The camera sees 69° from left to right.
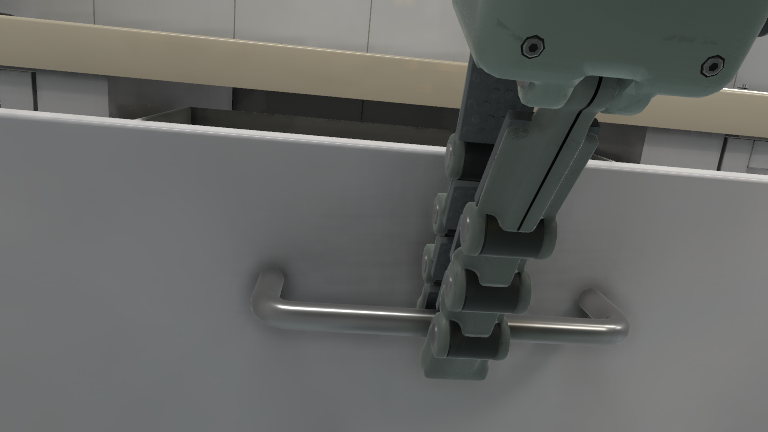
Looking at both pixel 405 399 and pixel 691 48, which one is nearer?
pixel 691 48

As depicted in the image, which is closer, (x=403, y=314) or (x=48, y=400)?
(x=403, y=314)

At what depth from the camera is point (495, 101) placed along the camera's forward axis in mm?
171

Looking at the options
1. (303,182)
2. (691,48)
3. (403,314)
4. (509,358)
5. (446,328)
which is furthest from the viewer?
(509,358)

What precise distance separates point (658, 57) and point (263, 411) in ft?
0.709

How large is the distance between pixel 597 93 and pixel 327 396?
188 millimetres

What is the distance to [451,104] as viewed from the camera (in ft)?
1.636

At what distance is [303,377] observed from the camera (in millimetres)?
247

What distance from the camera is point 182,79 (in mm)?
476

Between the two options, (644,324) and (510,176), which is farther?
(644,324)

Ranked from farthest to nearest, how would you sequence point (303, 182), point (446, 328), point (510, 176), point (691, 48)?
point (303, 182)
point (446, 328)
point (510, 176)
point (691, 48)

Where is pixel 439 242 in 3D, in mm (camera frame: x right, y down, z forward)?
(19, 9, 194)

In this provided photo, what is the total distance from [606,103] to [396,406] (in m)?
0.184

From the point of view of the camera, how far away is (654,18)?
0.095m

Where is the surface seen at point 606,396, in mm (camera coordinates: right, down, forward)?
(105, 85, 261)

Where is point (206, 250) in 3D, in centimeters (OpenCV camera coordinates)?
(-7.3, 1.4, 22.9)

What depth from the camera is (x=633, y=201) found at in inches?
9.35

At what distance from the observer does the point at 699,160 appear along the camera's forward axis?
54.8 cm

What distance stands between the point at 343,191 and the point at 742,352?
0.663 feet

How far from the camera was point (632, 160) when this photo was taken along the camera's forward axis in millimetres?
558

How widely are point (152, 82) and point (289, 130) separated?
0.551ft

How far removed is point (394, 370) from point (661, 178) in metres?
0.142

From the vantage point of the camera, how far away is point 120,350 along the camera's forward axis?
0.237m
